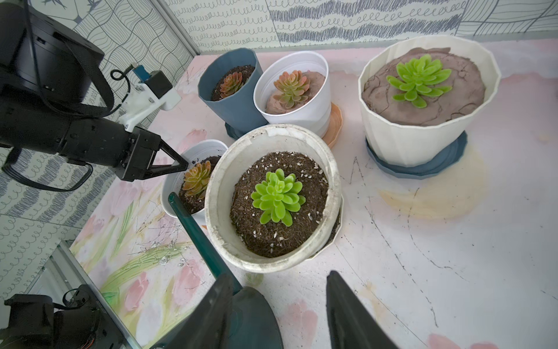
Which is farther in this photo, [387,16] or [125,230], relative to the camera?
[125,230]

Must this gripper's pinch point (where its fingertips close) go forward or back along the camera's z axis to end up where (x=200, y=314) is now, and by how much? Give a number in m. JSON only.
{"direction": "back", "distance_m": 0.026}

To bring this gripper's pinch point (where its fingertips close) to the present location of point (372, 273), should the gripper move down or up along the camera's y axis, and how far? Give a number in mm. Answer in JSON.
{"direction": "down", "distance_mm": 84}

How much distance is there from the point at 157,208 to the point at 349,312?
0.526 m

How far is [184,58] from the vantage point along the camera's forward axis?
76.3 centimetres

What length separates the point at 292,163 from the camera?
0.245 m

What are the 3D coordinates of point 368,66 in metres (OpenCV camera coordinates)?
(0.126, -0.133, 0.268)

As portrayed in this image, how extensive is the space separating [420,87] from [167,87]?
0.335 meters

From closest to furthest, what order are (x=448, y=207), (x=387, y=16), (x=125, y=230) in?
1. (x=448, y=207)
2. (x=387, y=16)
3. (x=125, y=230)

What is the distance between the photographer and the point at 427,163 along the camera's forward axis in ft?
0.967

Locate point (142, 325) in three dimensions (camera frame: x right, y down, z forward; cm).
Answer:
(-25.5, 27.5, 37.1)

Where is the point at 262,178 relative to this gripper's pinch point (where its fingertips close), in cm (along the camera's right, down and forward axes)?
(-1.8, -4.1, 15.8)

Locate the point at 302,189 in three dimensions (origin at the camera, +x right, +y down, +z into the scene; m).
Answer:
(0.030, 0.020, 0.225)

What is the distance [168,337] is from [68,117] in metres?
0.329

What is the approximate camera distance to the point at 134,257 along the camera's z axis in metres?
0.448

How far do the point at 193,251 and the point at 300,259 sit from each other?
11.90 inches

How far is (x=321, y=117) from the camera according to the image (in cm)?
32.2

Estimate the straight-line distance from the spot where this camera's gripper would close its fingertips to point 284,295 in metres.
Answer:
0.247

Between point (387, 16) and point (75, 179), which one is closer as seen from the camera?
point (387, 16)

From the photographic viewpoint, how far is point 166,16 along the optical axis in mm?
665

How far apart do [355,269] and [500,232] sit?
0.182 meters

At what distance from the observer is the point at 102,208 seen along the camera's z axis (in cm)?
56.8

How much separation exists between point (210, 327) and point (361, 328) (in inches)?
2.06

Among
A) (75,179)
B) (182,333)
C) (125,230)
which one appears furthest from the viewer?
(75,179)

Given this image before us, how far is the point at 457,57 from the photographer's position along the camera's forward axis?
0.241 m

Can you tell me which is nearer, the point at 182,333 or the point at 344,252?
the point at 182,333

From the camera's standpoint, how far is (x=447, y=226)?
0.878 feet
